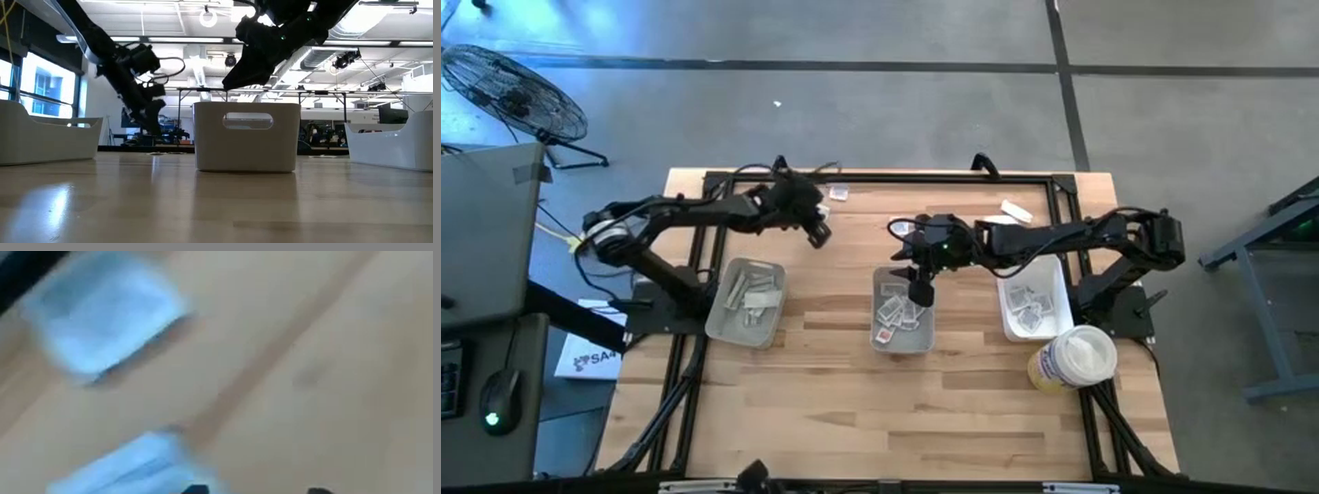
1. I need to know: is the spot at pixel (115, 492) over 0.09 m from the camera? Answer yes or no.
yes
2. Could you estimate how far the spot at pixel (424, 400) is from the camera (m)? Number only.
0.173
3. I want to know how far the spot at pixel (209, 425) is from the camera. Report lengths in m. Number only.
0.173
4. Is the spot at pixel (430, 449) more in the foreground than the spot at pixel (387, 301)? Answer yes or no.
yes
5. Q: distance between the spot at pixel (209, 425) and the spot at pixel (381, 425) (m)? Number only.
0.059
